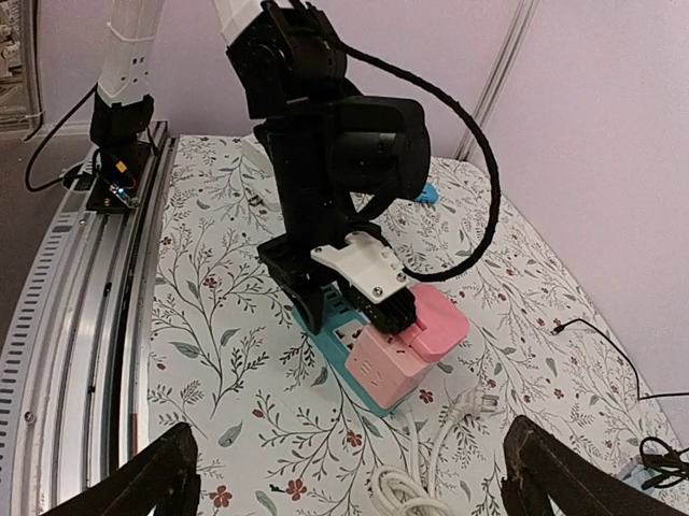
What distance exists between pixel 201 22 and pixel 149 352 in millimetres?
591

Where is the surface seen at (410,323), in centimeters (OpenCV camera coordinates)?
(5.0, 5.2, 27.7)

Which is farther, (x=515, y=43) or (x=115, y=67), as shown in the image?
(x=515, y=43)

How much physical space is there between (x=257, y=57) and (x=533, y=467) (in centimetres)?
26.7

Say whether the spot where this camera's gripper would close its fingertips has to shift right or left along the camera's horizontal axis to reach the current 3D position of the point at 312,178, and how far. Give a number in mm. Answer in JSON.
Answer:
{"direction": "left", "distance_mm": 27}

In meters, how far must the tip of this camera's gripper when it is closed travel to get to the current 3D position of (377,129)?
0.194

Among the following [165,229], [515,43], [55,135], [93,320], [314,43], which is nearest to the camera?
[314,43]

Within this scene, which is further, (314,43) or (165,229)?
(165,229)

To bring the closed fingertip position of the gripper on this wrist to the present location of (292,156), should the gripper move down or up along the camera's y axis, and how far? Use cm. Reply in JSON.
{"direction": "up", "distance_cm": 12.7}

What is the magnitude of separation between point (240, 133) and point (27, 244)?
499 millimetres

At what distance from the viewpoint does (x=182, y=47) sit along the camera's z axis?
0.579 meters

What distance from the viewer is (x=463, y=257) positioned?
0.569 m

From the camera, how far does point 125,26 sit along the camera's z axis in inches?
12.30

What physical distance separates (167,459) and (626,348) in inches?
27.46

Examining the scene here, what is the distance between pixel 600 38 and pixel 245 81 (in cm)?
69.5

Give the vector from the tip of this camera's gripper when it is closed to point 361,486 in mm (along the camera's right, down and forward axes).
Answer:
(12, 150, 185)

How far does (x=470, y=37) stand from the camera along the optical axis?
2.305ft

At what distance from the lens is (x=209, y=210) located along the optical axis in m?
0.497

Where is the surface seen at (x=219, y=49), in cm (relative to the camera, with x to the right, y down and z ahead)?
(-24.6, -39.9, 60.6)

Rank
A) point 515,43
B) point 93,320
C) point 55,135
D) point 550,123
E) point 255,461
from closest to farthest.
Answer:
point 255,461 → point 93,320 → point 55,135 → point 550,123 → point 515,43

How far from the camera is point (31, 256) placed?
34.5 centimetres

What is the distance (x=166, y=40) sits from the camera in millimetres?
559

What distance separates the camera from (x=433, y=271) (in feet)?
1.713

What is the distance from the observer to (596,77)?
53.6cm

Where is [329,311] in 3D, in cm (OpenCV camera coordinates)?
(-1.6, 5.5, 36.0)

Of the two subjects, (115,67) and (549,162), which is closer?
(115,67)

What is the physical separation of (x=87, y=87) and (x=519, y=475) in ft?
2.758
